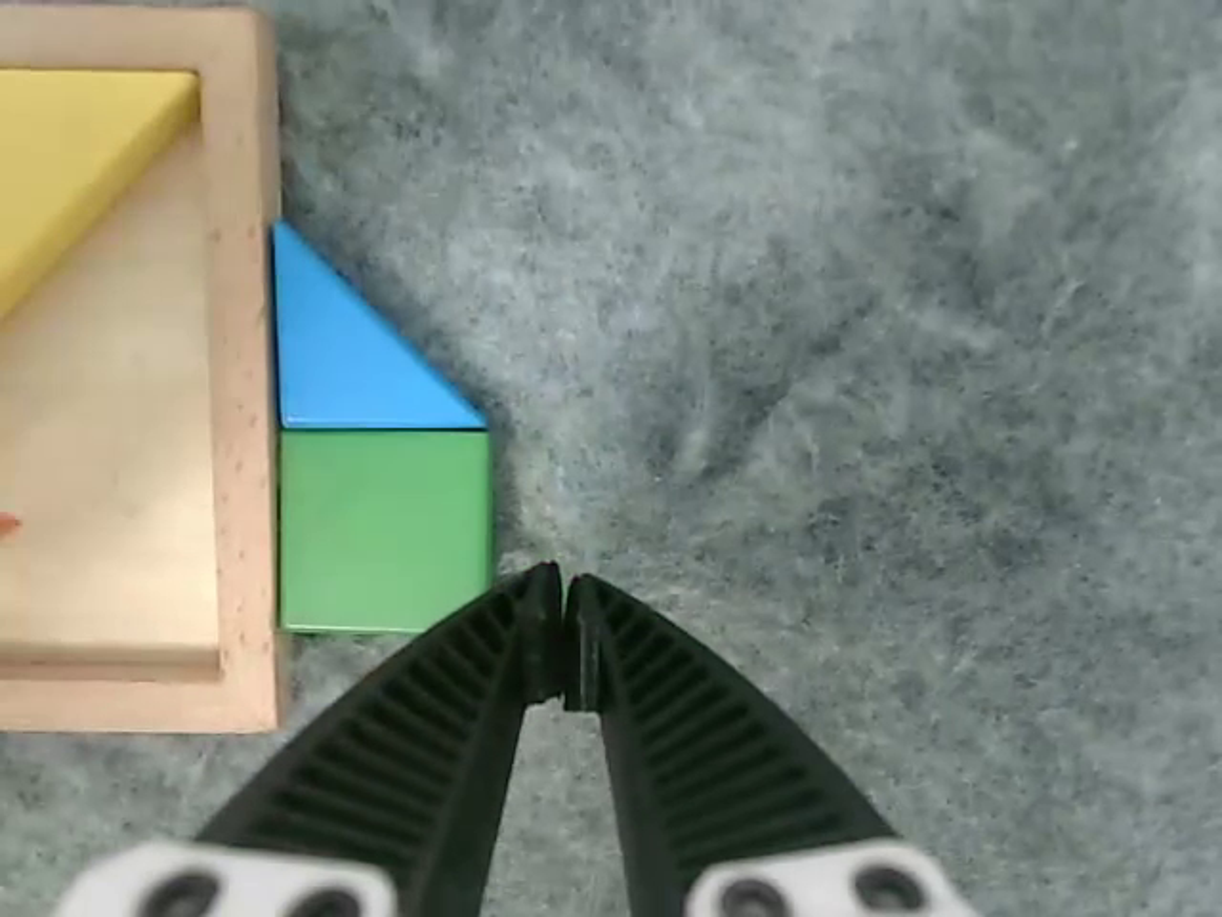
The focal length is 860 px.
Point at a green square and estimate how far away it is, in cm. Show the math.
Pixel: (384, 507)
Edges: (281, 531), (489, 531)
Size in pixels = 489 - 281 = 208 px
Real size: about 3.6 cm
Depth = focal length * real size / size in pixels = 860 * 3.6 / 208 = 14.9 cm
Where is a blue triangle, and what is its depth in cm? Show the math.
Pixel: (350, 371)
Edges: (283, 422), (384, 320)
Size in pixels = sqrt((384 - 283)^2 + (422 - 320)^2) = 144 px
Real size: about 2.5 cm
Depth = focal length * real size / size in pixels = 860 * 2.5 / 144 = 14.9 cm
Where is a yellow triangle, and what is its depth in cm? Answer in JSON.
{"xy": [83, 132], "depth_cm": 14.0}
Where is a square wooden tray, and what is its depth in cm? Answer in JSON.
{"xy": [142, 644], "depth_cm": 15.8}
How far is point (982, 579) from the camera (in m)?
0.159
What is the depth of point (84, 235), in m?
0.149
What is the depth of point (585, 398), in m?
0.157
